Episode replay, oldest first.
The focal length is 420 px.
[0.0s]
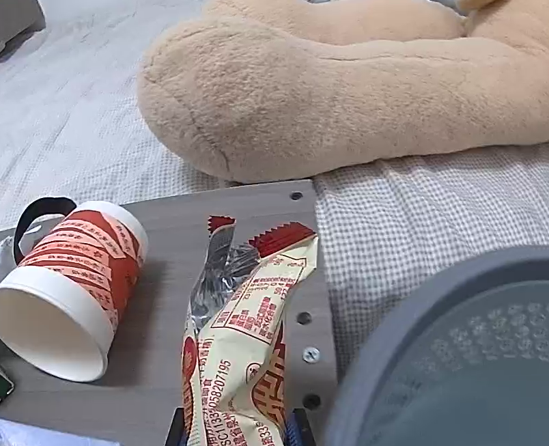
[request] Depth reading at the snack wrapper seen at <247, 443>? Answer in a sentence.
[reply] The distance from the camera to the snack wrapper seen at <247, 443> comes out to 8.5cm.
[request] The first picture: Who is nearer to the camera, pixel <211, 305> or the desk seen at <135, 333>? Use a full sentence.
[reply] Comparing how far pixel <211, 305> and the desk seen at <135, 333> are from the camera, the nearer is pixel <211, 305>.
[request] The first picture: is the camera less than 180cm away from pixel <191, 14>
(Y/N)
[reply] Y.
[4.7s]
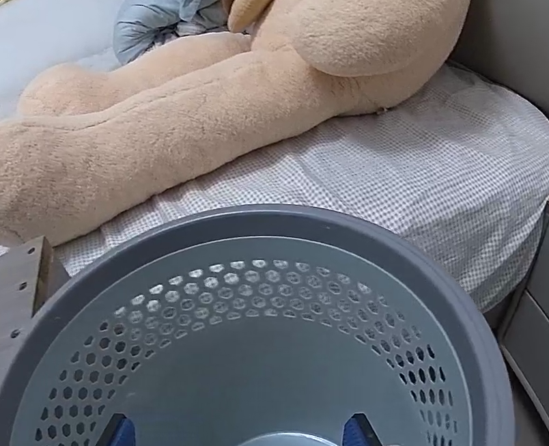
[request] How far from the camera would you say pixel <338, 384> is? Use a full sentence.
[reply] From where the picture was taken, pixel <338, 384> is about 30.9cm away.
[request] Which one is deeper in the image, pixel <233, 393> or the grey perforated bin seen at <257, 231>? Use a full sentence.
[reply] Of the grey perforated bin seen at <257, 231> and pixel <233, 393>, the one sitting further away is pixel <233, 393>.
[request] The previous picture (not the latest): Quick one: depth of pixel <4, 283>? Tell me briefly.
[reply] The camera sees pixel <4, 283> at a depth of 15.8cm.
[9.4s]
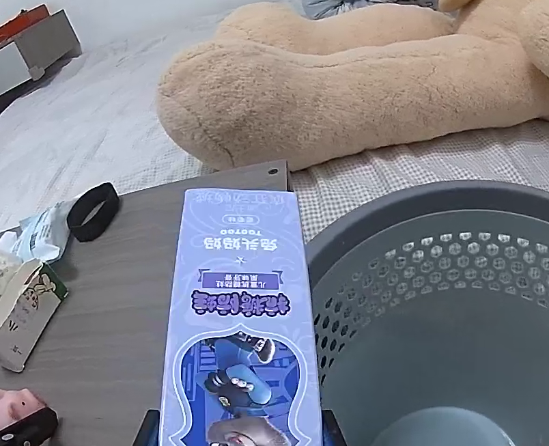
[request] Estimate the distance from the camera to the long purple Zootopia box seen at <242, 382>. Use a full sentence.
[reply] From the viewpoint of this photo, the long purple Zootopia box seen at <242, 382> is 10.6cm away.
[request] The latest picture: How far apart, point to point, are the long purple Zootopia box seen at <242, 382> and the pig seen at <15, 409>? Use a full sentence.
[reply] The distance from the long purple Zootopia box seen at <242, 382> to the pig seen at <15, 409> is 18.4cm.
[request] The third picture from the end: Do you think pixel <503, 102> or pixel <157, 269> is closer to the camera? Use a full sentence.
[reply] The nearer to the camera, of pixel <503, 102> and pixel <157, 269>, is pixel <157, 269>.
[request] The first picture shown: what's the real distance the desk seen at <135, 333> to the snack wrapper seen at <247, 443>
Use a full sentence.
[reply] As the crow flies, the desk seen at <135, 333> to the snack wrapper seen at <247, 443> is 14.7cm.
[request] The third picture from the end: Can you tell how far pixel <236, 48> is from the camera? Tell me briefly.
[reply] The depth of pixel <236, 48> is 34.1cm.
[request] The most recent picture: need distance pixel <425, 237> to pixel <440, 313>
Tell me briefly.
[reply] Going straight from pixel <425, 237> to pixel <440, 313> covers 7.5cm.
